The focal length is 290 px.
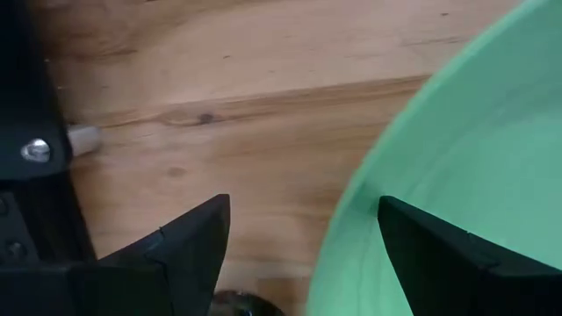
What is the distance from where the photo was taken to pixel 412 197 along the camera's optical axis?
121 millimetres

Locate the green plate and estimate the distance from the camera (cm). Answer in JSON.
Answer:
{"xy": [465, 158], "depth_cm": 11.6}

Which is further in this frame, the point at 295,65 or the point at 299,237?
the point at 299,237

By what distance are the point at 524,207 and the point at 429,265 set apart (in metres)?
0.079

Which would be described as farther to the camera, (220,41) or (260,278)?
(260,278)

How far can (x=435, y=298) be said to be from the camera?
7.4cm

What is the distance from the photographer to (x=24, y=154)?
0.107 metres

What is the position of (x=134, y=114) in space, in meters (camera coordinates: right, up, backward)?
(-0.066, 0.021, -0.126)

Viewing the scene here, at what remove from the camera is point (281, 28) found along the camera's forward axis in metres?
0.111

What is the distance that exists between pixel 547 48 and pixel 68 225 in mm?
212

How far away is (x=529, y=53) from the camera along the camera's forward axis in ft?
0.327

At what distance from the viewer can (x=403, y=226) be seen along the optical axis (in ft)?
0.287

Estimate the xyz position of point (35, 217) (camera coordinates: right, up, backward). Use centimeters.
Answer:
(-10.7, -2.5, -12.2)

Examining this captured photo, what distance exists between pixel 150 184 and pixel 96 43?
0.065 metres

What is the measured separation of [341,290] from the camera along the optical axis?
124 millimetres

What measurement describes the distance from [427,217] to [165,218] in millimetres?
117

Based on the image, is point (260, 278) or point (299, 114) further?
point (260, 278)

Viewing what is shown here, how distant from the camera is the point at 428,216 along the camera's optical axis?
0.085m
